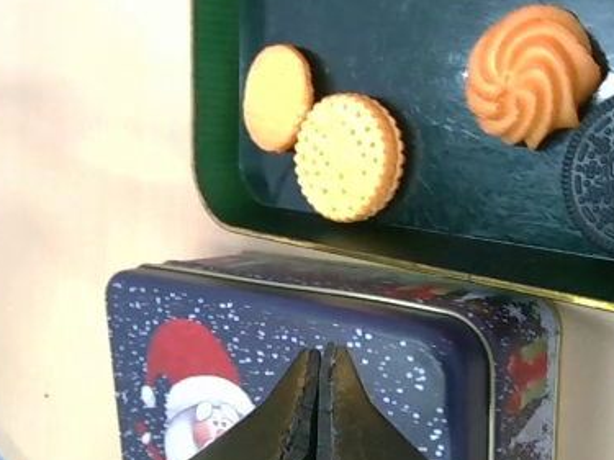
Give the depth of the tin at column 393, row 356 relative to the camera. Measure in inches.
Around 6.7 inches.
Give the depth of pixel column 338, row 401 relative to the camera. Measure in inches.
Around 4.1 inches.
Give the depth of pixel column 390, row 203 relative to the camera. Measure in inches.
Around 9.5 inches.
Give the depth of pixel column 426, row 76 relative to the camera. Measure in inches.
Around 8.9 inches.
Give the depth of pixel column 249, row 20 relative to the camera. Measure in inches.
Around 11.4 inches.
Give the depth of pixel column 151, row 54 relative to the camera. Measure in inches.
Around 14.0 inches.
